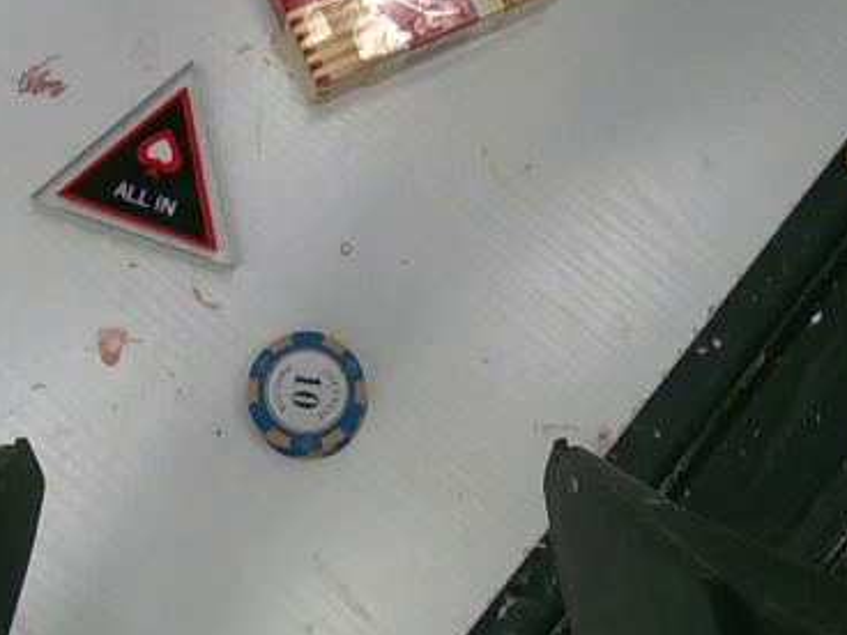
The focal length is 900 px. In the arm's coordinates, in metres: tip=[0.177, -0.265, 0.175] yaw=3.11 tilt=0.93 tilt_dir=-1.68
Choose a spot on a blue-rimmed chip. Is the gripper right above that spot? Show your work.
Blue-rimmed chip: at (304, 389)
Spot straight below the gripper: (263, 438)
Error right in the image: about 0.013 m
Error up in the image: about 0.016 m
Image right, in the arm's axes = (cos(yaw), sin(yaw)) = (cos(3.11), sin(3.11)) = (-1.000, 0.032)
Image up, in the arm's axes = (-sin(yaw), cos(yaw)) = (-0.032, -1.000)
Move = error right * image right + error up * image up = 0.013 * (-1.000, 0.032) + 0.016 * (-0.032, -1.000) = (-0.014, -0.016) m
Goal = tip + move = (0.177, -0.265) + (-0.014, -0.016) = (0.163, -0.281) m
Distance to move = sqrt((-0.014)^2 + (-0.016)^2) = 0.021 m
Lined up (within 0.02 m)? 0.021 >= 0.02, so no
